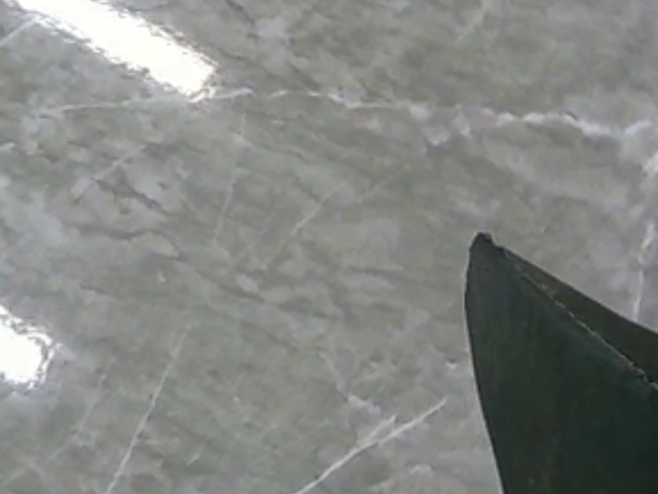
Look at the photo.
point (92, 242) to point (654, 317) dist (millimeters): 233
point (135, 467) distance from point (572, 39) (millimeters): 255
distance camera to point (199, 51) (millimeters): 377
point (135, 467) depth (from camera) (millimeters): 374
